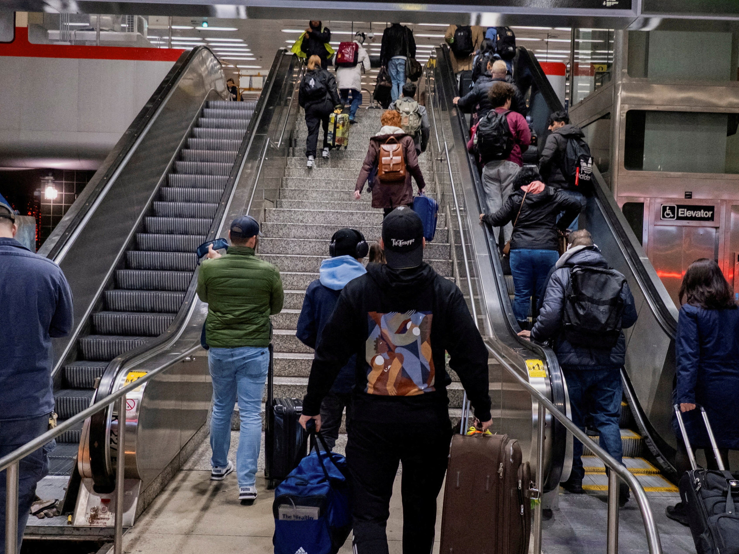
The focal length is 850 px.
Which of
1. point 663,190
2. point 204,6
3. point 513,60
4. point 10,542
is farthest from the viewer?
point 513,60

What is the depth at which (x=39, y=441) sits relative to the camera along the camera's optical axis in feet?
10.1

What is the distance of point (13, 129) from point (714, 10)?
47.3ft

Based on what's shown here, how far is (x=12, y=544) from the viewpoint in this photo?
3.05m

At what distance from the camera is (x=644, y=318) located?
23.7 ft

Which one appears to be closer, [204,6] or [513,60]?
[204,6]

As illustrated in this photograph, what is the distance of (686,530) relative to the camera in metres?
5.16

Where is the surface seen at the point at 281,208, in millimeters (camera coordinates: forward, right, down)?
(10526, -1088, -858)

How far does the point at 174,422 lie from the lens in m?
5.97

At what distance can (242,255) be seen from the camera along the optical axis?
18.3ft

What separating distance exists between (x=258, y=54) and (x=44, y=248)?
18.6 metres

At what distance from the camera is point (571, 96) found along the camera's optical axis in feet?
46.0

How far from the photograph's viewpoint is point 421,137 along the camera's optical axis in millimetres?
10265

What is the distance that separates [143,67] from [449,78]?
21.3 feet

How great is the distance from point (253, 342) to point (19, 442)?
1.99 meters

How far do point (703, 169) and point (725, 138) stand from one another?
1.50 ft

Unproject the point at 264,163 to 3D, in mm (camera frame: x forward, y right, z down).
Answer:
(10287, -1279, -1384)

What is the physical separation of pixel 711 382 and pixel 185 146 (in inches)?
340

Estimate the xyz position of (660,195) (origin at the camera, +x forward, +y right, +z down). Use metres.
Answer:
(10.16, 3.52, -0.98)

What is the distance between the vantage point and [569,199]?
7141mm

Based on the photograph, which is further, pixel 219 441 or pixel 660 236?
pixel 660 236

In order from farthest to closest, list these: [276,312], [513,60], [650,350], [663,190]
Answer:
[513,60] → [663,190] → [650,350] → [276,312]

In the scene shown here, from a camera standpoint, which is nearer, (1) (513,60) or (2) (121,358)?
(2) (121,358)
